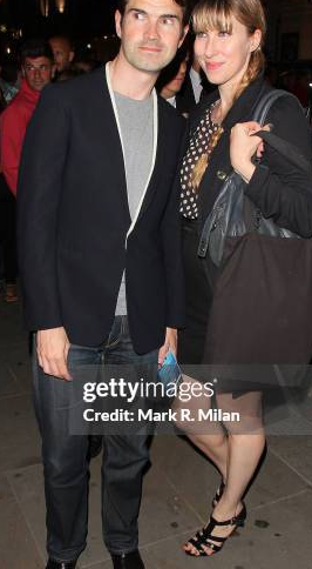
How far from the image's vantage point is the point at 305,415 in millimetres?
3864

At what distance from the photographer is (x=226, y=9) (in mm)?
2068

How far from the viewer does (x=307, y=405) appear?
4019mm

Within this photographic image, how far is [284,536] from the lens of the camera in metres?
2.78

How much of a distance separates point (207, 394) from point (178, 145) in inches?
42.6

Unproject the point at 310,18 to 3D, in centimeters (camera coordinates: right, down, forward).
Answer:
(530, -913, 1958)

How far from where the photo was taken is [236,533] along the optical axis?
9.24ft

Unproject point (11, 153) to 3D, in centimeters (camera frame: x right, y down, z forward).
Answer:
(-114, -103, 454)

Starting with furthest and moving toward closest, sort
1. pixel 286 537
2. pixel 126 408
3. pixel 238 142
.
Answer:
pixel 286 537 → pixel 126 408 → pixel 238 142

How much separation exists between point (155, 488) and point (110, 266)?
1.59 m

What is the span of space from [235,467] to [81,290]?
3.60ft

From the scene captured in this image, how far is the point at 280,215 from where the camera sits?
195 centimetres

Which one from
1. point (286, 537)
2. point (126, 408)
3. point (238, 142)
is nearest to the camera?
point (238, 142)

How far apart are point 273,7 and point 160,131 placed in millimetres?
21662

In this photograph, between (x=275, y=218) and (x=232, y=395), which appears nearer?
(x=275, y=218)

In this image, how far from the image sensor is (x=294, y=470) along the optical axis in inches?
129

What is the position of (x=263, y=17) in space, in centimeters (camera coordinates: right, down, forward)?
(40, -100, 213)

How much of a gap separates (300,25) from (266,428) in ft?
63.5

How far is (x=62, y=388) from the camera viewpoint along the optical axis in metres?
2.12

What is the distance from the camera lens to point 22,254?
195cm

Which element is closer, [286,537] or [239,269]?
[239,269]

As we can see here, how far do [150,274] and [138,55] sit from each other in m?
0.77
